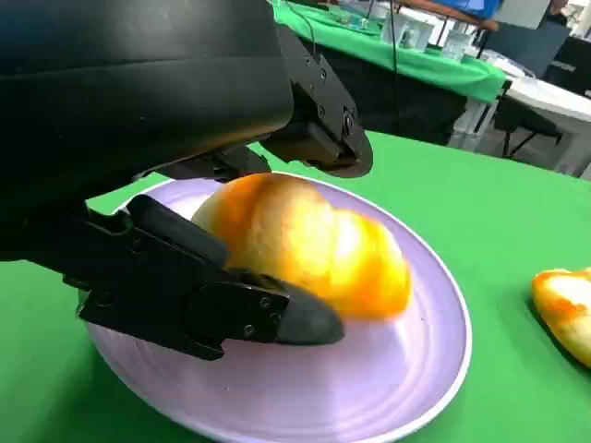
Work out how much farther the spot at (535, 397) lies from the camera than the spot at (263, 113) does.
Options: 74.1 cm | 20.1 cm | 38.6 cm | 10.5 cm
10.5 cm
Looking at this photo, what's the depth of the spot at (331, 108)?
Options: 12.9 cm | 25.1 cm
12.9 cm
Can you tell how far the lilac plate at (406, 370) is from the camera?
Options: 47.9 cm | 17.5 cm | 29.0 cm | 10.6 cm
17.5 cm
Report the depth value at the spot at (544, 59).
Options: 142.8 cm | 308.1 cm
142.8 cm
